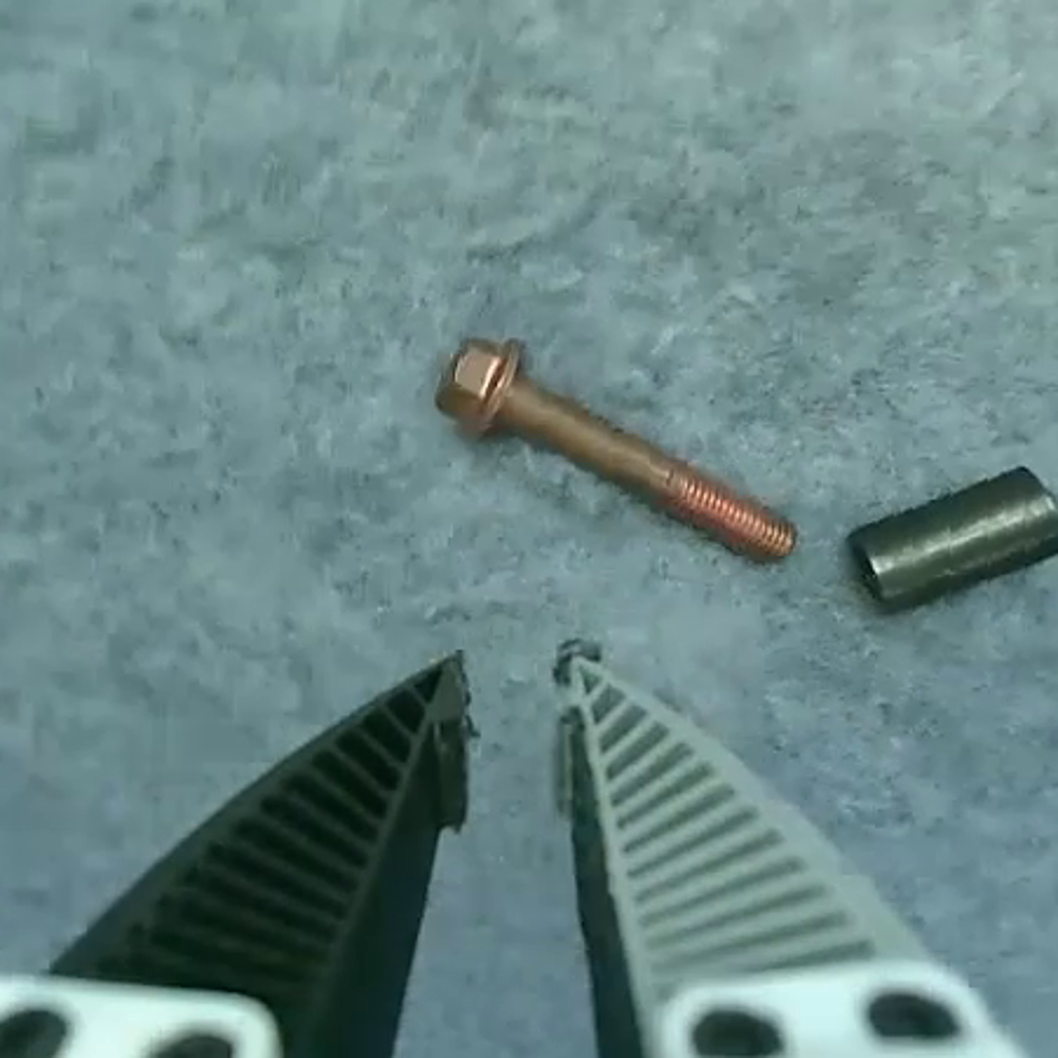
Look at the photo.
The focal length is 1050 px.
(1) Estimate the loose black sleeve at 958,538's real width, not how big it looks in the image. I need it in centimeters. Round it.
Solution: approximately 2 centimeters
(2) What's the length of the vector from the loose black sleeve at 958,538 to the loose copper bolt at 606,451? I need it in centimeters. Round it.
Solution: approximately 7 centimeters
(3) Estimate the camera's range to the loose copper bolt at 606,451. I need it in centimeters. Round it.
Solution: approximately 20 centimeters
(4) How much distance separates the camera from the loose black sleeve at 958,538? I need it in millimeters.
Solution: approximately 199 millimeters
